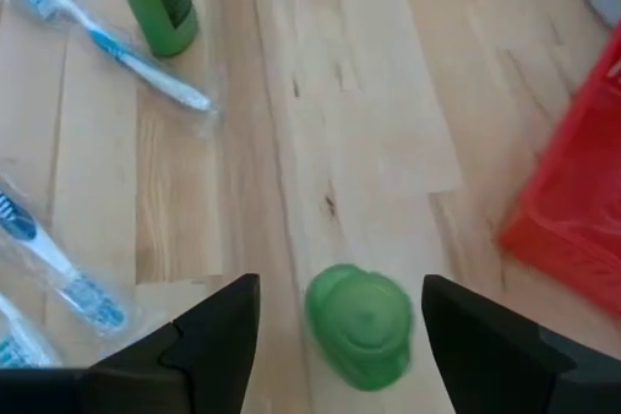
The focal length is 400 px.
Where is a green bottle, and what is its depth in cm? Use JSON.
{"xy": [359, 310], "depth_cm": 9.3}
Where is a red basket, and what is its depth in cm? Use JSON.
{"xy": [602, 225], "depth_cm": 20.0}
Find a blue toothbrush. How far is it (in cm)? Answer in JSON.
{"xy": [22, 349], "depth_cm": 18.1}
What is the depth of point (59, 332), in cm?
18.5
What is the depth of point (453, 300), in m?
0.084
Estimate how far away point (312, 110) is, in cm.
22.8
